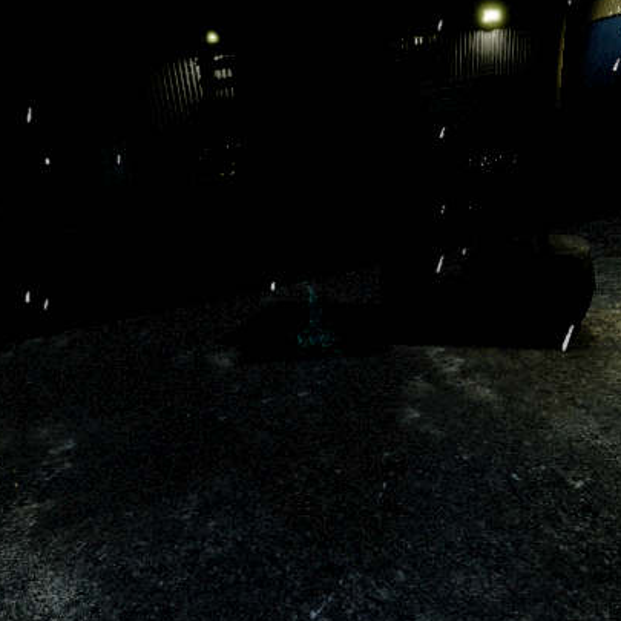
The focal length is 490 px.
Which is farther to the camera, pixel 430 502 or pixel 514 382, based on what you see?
pixel 514 382

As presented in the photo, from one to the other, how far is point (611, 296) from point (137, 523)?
24.3 feet

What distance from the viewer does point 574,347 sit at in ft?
21.2

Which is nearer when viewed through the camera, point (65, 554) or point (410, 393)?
point (65, 554)

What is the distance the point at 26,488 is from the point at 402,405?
153 inches

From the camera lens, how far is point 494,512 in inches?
153

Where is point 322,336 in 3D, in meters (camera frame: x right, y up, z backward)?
(0.13, -0.41, -7.38)

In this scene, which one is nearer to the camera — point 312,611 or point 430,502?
point 312,611

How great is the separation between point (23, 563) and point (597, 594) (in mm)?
3983

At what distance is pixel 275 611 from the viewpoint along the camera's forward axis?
3123 millimetres

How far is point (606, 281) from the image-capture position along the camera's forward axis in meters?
8.66

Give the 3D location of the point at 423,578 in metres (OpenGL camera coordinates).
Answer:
(0.72, -1.79, -3.34)

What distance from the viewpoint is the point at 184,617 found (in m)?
3.08

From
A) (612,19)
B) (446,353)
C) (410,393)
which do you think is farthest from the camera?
(612,19)

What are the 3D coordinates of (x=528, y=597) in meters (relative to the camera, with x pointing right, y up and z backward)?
(1.32, -1.79, -3.20)

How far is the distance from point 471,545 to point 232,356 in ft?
13.6

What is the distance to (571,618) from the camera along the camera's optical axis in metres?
3.06

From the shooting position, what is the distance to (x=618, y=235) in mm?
11361

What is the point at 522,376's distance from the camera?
5851 mm

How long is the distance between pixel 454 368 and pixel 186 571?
3923mm

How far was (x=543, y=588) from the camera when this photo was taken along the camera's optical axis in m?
3.26

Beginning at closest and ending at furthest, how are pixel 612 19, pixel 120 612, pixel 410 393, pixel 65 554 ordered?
pixel 120 612
pixel 65 554
pixel 410 393
pixel 612 19

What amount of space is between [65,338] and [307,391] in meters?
4.96
